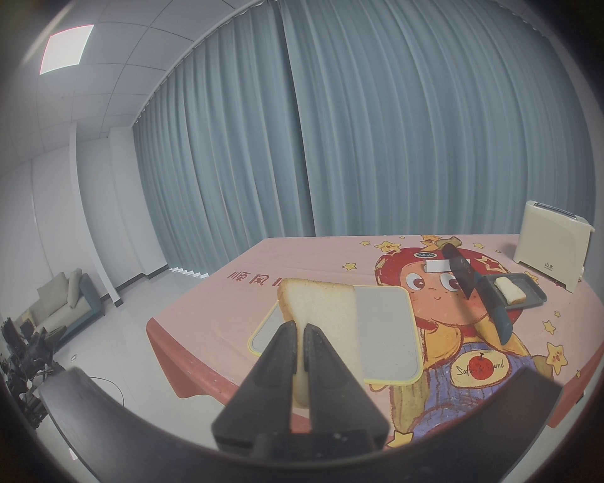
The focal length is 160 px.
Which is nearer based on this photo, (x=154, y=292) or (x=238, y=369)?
(x=238, y=369)

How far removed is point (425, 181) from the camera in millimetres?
809

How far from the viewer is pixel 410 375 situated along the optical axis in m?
0.141

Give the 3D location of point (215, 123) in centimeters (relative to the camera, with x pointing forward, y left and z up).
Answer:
(117.7, 78.5, 107.7)

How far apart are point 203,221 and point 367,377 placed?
6.465 feet

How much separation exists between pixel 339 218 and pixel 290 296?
1059 millimetres

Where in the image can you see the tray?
[534, 296]

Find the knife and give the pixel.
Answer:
(461, 270)

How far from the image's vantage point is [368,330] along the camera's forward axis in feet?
0.728

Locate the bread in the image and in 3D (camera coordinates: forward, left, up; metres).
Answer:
(327, 302), at (0.106, -0.017, -0.042)

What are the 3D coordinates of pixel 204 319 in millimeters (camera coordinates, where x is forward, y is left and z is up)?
(299, 208, -167)

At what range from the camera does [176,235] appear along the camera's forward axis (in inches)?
81.88

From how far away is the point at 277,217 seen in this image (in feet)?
4.254

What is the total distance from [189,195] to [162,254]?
1.847 meters

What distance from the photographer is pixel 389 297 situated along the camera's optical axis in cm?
27.8

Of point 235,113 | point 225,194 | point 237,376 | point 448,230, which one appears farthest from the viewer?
point 225,194

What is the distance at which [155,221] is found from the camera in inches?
88.31

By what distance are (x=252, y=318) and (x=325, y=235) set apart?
0.936 meters

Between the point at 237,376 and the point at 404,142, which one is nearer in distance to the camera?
the point at 237,376

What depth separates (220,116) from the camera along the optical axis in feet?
3.682
